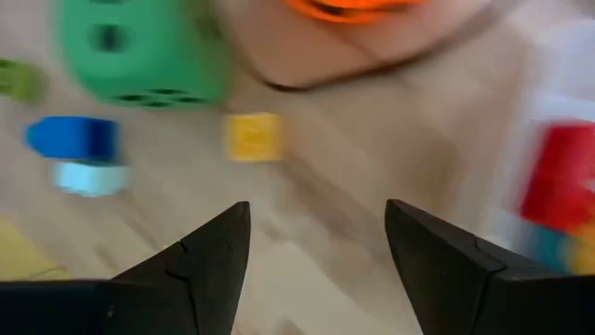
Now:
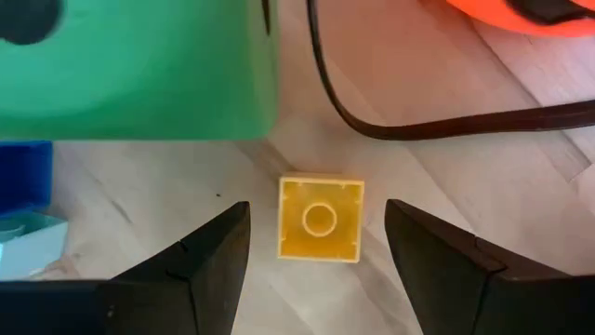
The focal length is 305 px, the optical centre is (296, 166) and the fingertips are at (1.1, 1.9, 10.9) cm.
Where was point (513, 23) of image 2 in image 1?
[332, 17]
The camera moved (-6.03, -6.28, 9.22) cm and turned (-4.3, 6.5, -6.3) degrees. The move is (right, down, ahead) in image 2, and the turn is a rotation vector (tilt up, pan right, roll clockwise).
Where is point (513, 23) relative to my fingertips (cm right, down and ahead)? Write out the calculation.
In image 1: (332, 17)
Lens distortion: small
Without the rotation = (332, 17) rotated by (4.3, -6.5, 6.3) degrees = (316, -8)
Disparity in x = 316 - 513 = -197 px
Pixels from centre = 316 - 296 = 20 px
Depth = (focal length * move right - pixels from centre * move ahead) / disparity = (305 * (-6.03) - 20 * 9.22) / (-197) = (-1839.15 - 184.4) / (-197) = -2023.55 / (-197) = 10.3 cm
Right of the camera ~ 7.5 cm
Down from the camera ~ -4.9 cm
Offset = (right, down, depth) - fingertips = (7.5, -4.9, 10.3) - (1.1, 1.9, 10.9) = (6.4, -6.8, -0.6) cm
Between the fingers? no
